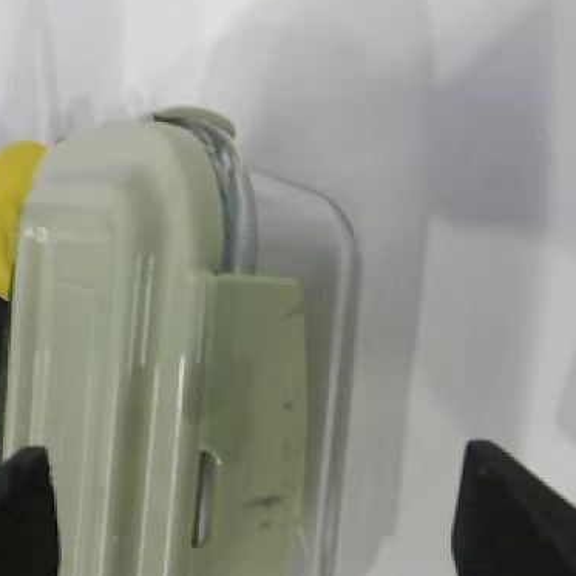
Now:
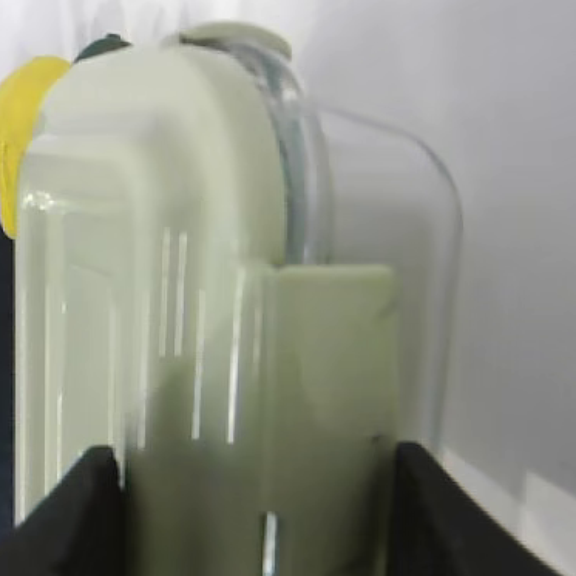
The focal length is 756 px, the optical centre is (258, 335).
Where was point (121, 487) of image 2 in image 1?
on the gripper
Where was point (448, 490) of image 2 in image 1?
on the gripper
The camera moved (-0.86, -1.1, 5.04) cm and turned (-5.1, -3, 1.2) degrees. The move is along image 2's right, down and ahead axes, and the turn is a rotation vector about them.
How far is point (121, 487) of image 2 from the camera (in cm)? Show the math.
Same point in image 1: it moves with the camera, so can't triangulate
Estimated depth ~ 10.9 cm
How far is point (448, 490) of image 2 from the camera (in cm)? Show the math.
Same point in image 1: it moves with the camera, so can't triangulate
Estimated depth ~ 10.0 cm
